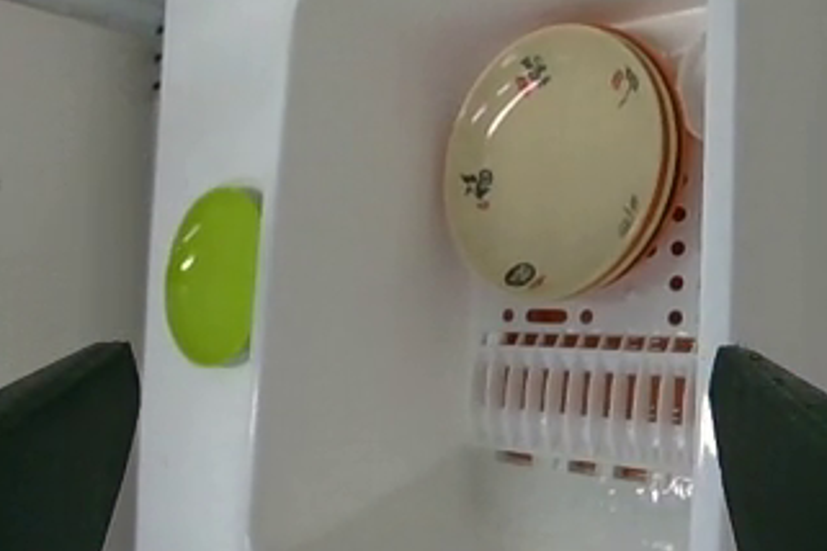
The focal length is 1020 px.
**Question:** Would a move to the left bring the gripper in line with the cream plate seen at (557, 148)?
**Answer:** no

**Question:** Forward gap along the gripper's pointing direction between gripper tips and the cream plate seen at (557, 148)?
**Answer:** approx. 31.9 cm

